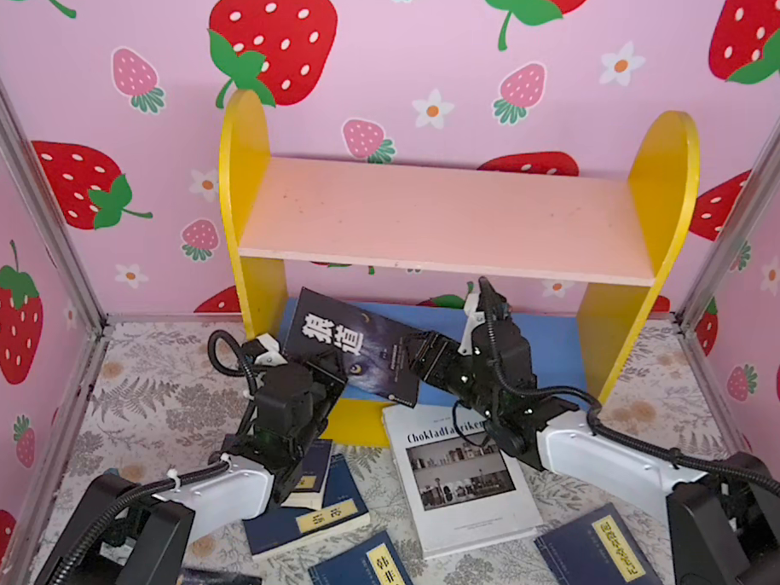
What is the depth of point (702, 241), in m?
1.14
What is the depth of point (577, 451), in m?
0.64
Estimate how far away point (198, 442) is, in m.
1.06
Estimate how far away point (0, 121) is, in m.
0.92
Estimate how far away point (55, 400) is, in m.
1.17
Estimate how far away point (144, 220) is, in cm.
110.1
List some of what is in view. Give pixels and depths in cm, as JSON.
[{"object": "navy book right side", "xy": [596, 561], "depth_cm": 90.6}, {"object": "yellow wooden bookshelf", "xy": [278, 212], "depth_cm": 79.3}]
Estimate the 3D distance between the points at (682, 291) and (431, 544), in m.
0.78
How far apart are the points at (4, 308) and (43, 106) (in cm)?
31.6
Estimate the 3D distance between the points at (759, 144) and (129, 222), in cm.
106.7
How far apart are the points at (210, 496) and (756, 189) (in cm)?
101.0
